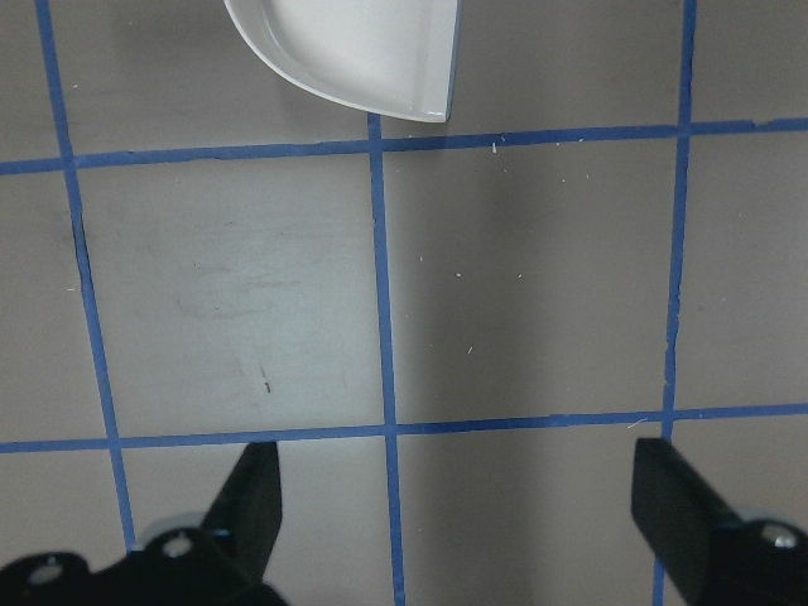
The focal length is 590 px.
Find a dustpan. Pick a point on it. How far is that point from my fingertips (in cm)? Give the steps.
Where the fingertips would meet: pixel (456, 444), depth ≈ 15.9 cm
Dustpan: pixel (371, 56), depth ≈ 43.8 cm
Ahead = object depth - fingertip depth = 43.8 - 15.9 = 27.9 cm
Right of the fingertips ≈ -4.3 cm
Down from the fingertips ≈ -22.1 cm
Straight-line distance = √(ahead² + right² + down²) = √(27.9² + (-4.3)² + (-22.1)²) = 35.9 cm
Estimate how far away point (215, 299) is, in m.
0.48
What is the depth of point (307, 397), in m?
0.50
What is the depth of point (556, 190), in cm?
46.4
